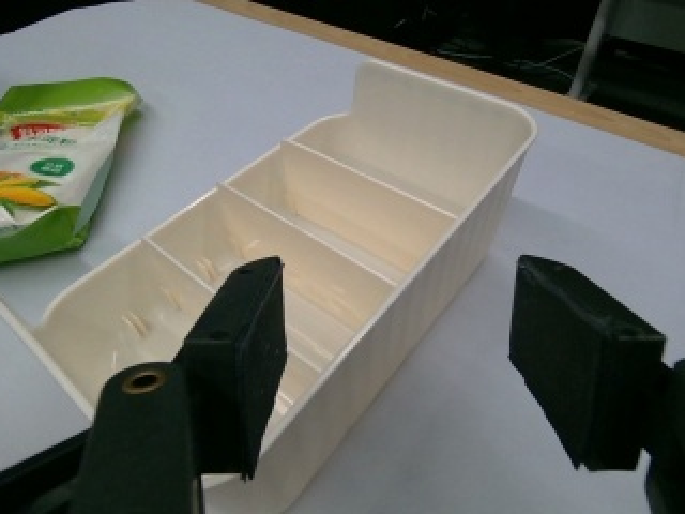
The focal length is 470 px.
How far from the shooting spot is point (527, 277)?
0.296 feet

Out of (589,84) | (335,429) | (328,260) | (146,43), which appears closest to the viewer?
(335,429)

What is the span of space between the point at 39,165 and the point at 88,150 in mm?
36

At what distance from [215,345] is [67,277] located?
0.276 meters

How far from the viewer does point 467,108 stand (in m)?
0.263

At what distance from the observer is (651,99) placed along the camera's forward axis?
1665 mm

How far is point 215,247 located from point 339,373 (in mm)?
153

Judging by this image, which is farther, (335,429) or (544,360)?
(335,429)

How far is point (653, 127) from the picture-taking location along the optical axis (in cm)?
42.4

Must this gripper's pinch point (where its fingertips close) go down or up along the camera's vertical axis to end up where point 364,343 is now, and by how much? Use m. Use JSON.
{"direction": "down", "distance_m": 0.024}

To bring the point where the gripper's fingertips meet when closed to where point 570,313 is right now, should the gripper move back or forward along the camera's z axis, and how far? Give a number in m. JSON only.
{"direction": "back", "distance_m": 0.037}

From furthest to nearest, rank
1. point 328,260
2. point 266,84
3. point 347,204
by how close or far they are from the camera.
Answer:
point 266,84
point 347,204
point 328,260

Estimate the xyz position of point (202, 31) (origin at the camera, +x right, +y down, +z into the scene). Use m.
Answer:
(-0.162, -0.262, 0.542)

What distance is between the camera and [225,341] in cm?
6.9

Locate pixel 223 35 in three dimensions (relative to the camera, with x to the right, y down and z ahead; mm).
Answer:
(-135, -253, 533)

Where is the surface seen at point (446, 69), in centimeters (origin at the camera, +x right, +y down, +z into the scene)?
(11.4, -20.6, 50.6)

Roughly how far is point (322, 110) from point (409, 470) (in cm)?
31.4

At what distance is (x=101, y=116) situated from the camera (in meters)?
0.378

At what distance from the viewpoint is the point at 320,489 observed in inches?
8.23

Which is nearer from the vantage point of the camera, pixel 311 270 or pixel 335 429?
pixel 335 429

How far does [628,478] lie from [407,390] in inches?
4.24

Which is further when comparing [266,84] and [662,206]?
[266,84]

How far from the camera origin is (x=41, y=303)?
28.5 cm

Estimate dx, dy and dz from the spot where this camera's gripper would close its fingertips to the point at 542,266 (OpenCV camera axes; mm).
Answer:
(27, -5, -22)

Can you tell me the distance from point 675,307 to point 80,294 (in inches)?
12.89

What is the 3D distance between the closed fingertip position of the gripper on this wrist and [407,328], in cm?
10.3

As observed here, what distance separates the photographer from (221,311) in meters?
0.079
